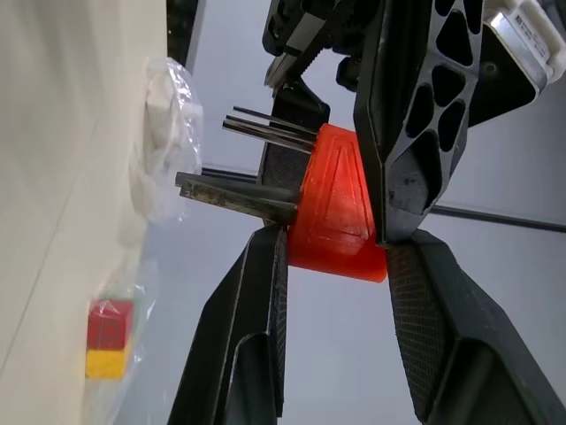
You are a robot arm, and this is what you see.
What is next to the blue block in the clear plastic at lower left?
No blue block there; they're red and yellow.
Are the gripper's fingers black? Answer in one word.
Yes
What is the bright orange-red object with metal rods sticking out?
A hex key holder
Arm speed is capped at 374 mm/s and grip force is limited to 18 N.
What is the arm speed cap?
The arm speed is capped at 374 mm/s.
checking depth order, pixel (384, 243) or pixel (286, 51) nearer the camera?
Pixel (384, 243) is the nearer one.
i need the depth for the red block at (336, 213)
92 millimetres or so.
